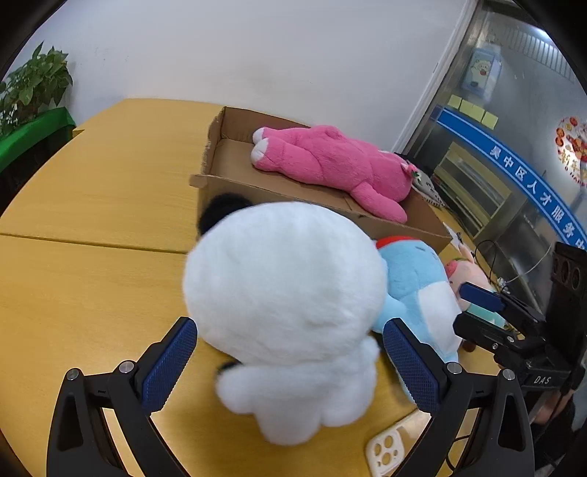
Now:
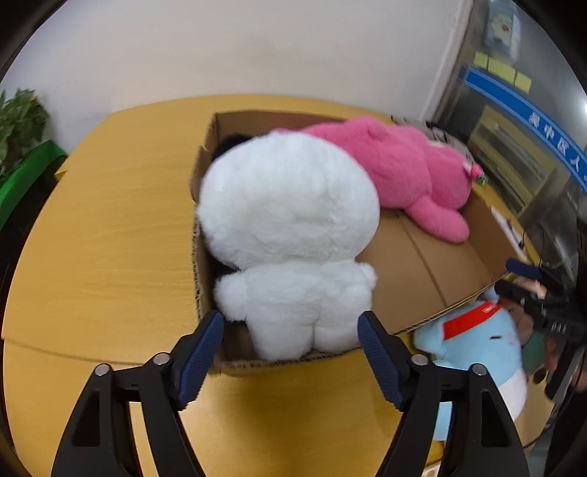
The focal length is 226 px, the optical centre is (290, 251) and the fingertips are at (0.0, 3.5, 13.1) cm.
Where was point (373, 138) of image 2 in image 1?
[328, 136]
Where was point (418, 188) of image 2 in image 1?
[360, 174]
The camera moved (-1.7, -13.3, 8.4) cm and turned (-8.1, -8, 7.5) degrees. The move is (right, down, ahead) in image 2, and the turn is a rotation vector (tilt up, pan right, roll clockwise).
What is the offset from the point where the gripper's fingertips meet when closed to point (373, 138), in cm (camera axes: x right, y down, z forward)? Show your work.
Match in image 1: (328, 136)
Lens distortion: too large to triangulate
Depth ≈ 24.3 cm
Right of the camera ≈ 10.4 cm
Down from the camera ≈ -14.2 cm
From the fingertips = (right, down, depth) − fingertips = (10.4, -14.2, 24.3) − (0.0, 3.5, 13.1) = (10.4, -17.7, 11.2) cm
Between the fingers? no
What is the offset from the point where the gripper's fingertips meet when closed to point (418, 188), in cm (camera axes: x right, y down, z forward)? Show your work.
Match in image 1: (360, 174)
Lens distortion: significant, but it mostly cancels in the depth
Corrected for the turn = (360, 174) rotated by (8.1, 8, -7.5) degrees = (388, 119)
Disparity in y = 119 − 188 = -69 px
Pixels from centre = 119 − 251 = -132 px
Depth = (focal length × move down − pixels from centre × move ahead) / disparity = (226 × (-13.3) − (-132) × 8.4) / (-69) = (-3005.8 − (-1108.8)) / (-69) = -1897 / (-69) = 27.5 cm
Right of the camera ≈ 18.3 cm
Down from the camera ≈ -9.0 cm
From the fingertips = (right, down, depth) − fingertips = (18.3, -9.0, 27.5) − (0.0, 3.5, 13.1) = (18.3, -12.5, 14.4) cm
Between the fingers? no
